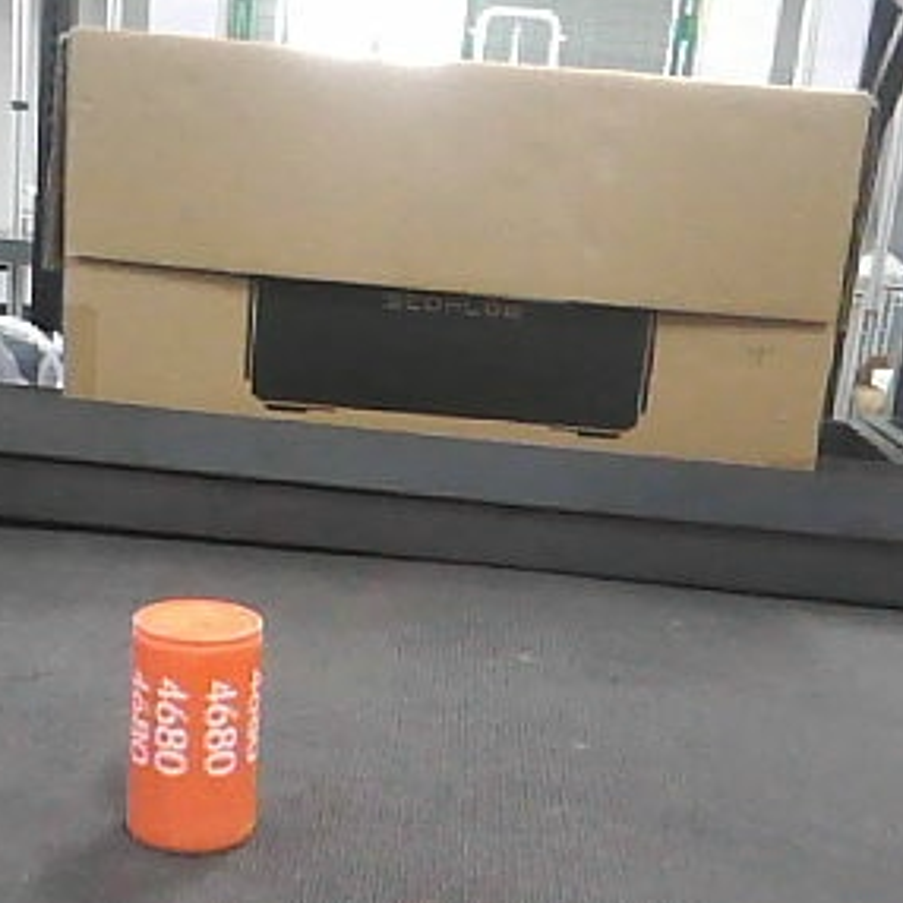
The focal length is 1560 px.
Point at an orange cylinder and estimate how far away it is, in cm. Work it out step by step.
Pixel: (197, 721)
Edge pixels: (192, 854), (198, 598)
Size in the image = sqrt((198 - 192)^2 + (854 - 598)^2) = 256 px
Physical size ≈ 8.8 cm
Depth = focal length * physical size / size in the image = 1560 * 8.8 / 256 = 53.6 cm
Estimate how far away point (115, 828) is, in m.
0.54
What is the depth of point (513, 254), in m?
0.89
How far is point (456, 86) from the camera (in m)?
0.88
